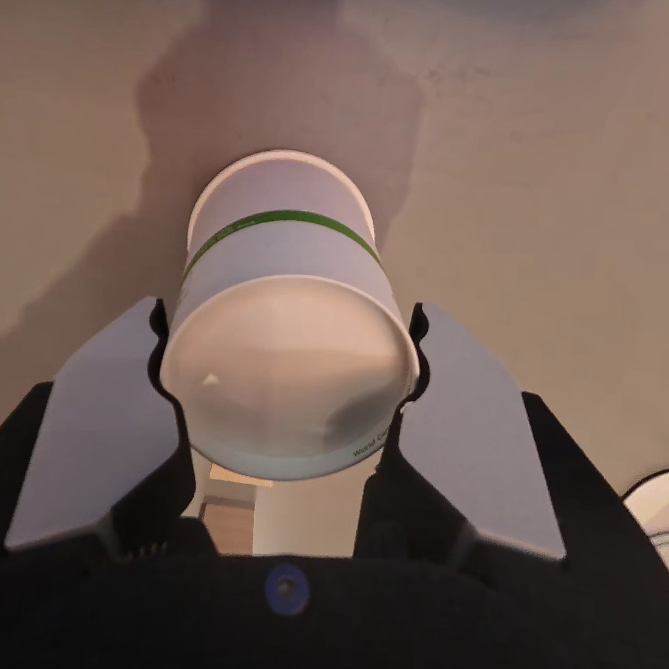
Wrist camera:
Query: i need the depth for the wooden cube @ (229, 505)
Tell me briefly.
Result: The wooden cube @ (229, 505) lies at roughly 29.5 centimeters from the camera.
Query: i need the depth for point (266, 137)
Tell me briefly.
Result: Point (266, 137) lies at roughly 16.2 centimeters from the camera.
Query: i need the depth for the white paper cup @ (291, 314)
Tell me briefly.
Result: The white paper cup @ (291, 314) lies at roughly 8.1 centimeters from the camera.
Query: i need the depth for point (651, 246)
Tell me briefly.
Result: Point (651, 246) lies at roughly 22.1 centimeters from the camera.
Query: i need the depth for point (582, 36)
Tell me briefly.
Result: Point (582, 36) lies at roughly 16.3 centimeters from the camera.
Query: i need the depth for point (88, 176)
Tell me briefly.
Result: Point (88, 176) lies at roughly 15.8 centimeters from the camera.
